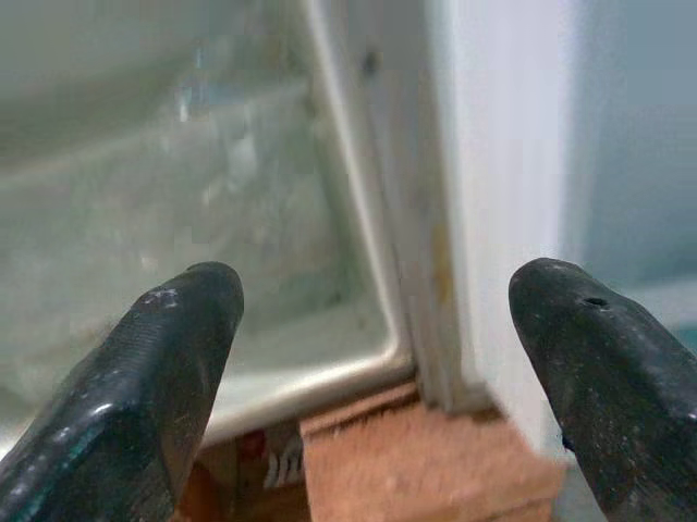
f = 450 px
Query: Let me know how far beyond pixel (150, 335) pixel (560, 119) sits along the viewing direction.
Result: 3.1 inches.
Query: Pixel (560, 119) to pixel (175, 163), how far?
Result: 10.9 inches.
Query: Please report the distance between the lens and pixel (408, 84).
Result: 8.0 inches.
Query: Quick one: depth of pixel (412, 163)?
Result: 8.9 inches.
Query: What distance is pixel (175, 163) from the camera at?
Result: 13.1 inches.
